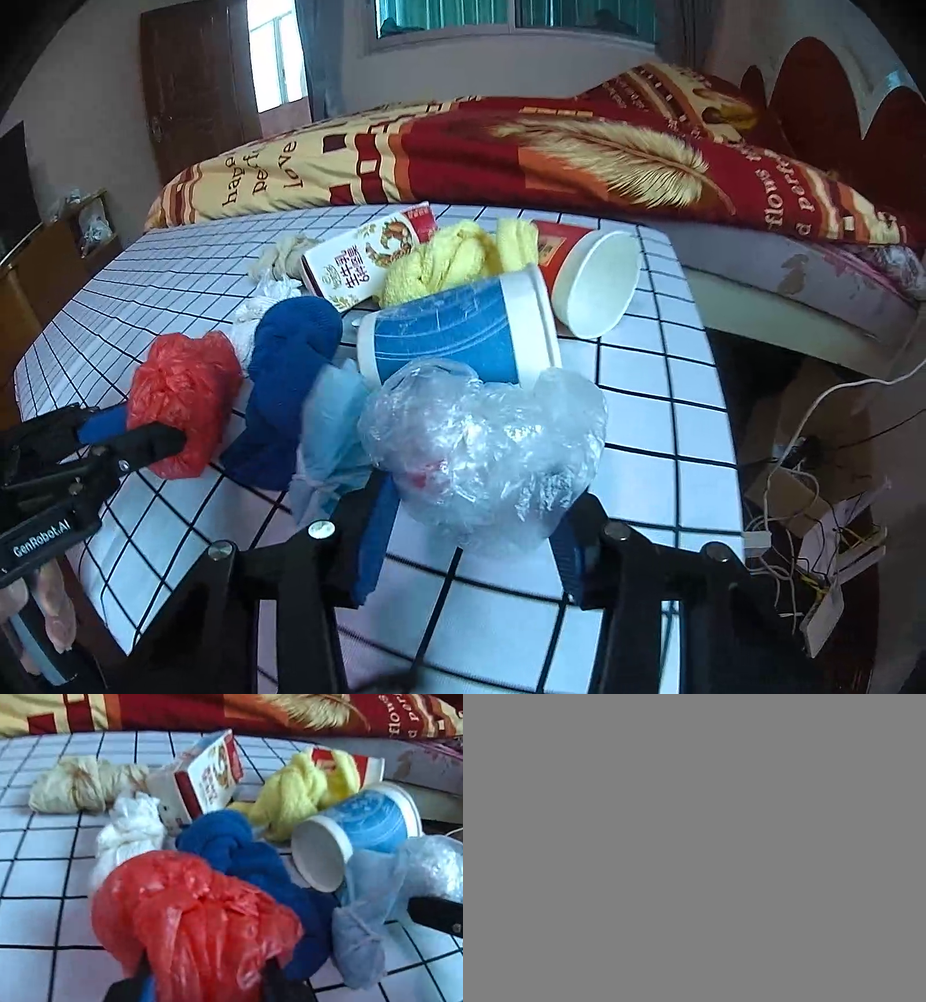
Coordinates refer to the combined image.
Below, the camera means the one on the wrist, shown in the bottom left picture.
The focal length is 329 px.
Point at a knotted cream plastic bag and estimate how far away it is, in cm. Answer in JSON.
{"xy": [78, 785], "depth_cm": 24.1}
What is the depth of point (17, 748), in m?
0.357
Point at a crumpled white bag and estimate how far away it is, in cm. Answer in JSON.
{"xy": [129, 827], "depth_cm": 19.6}
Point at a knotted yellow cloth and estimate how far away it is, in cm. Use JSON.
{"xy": [297, 796], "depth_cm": 22.4}
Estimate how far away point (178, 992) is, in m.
0.104
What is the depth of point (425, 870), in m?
0.164
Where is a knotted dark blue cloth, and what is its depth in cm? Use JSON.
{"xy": [249, 860], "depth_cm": 18.2}
